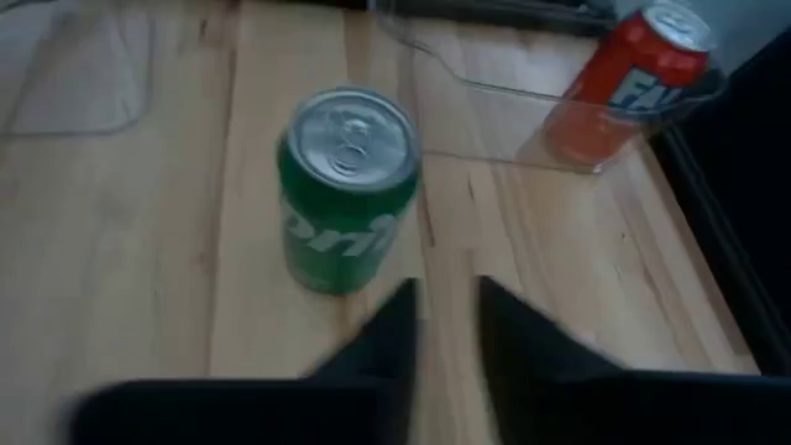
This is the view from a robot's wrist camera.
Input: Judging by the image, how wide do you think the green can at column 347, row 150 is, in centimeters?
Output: That'd be about 5.8 cm.
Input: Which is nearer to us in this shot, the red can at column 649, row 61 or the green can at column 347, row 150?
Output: The green can sits closer.
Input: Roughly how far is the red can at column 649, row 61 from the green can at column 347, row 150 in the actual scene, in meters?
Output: About 0.228 m.
